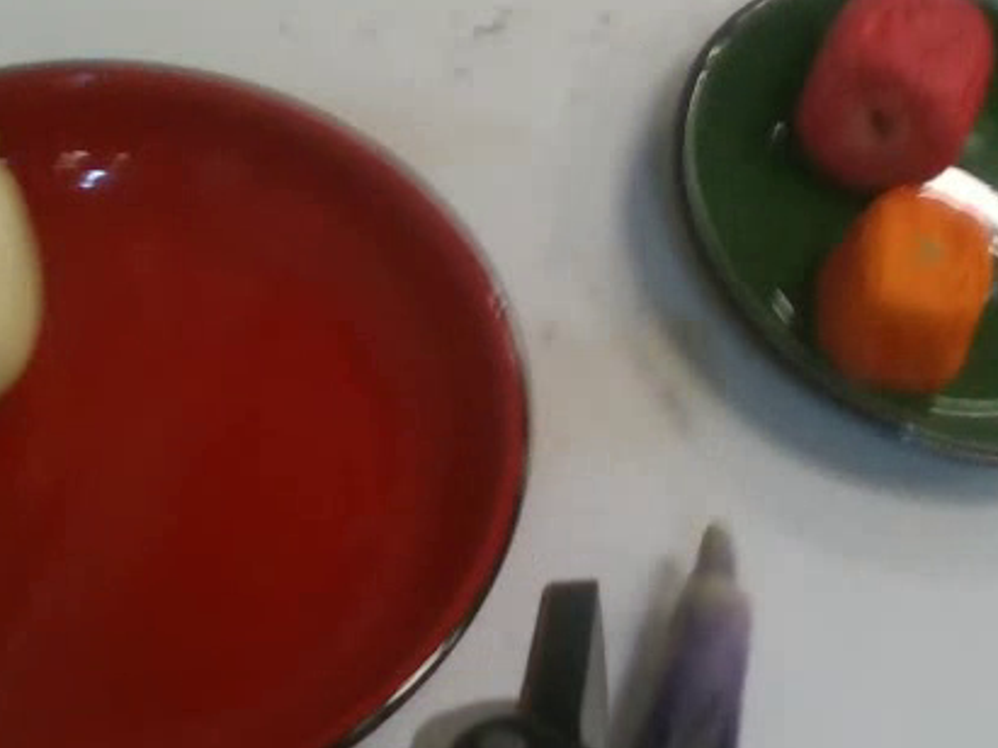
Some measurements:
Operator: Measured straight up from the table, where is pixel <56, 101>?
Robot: Around 3.0 centimeters
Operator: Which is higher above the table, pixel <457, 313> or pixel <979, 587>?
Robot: Pixel <457, 313>
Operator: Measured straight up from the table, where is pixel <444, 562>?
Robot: Around 2.1 centimeters
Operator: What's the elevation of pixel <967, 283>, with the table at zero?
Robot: Around 4.7 centimeters
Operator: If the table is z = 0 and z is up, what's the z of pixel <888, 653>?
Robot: Around 0.0 centimeters
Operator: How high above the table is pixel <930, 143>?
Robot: Around 3.9 centimeters
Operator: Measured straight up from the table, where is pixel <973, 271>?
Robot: Around 4.7 centimeters
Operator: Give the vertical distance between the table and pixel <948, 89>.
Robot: Around 6.0 centimeters
